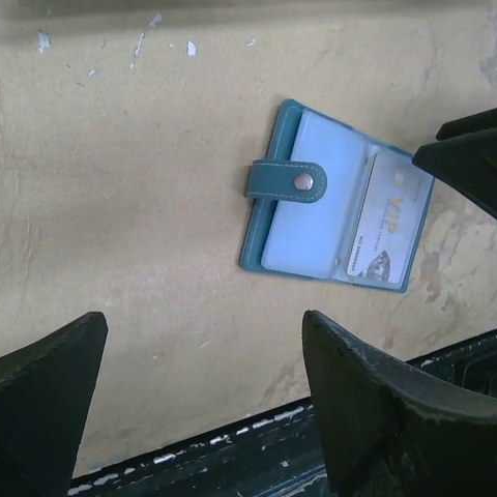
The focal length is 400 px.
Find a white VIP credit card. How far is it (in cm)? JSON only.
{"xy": [398, 191], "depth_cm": 28.6}
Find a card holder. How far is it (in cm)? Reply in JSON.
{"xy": [280, 178], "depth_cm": 21.9}
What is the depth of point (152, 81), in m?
0.200
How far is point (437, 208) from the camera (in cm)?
33.1
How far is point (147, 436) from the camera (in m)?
0.243
